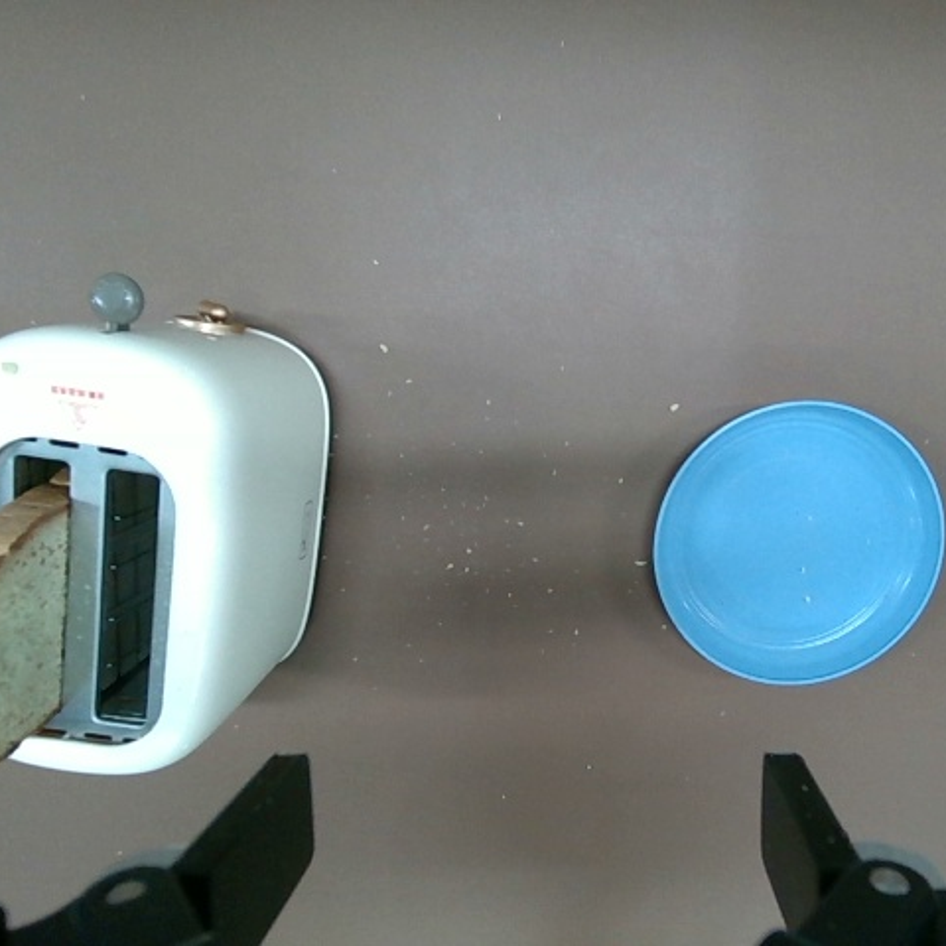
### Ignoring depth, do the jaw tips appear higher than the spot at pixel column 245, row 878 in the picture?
yes

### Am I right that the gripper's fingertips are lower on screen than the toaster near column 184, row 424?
yes

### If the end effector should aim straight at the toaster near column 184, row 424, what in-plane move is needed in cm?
left: 17.6 centimeters / up: 7.2 centimeters

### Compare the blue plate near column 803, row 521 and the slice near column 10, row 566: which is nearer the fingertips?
the slice

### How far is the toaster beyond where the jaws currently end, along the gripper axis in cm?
19.2 centimeters

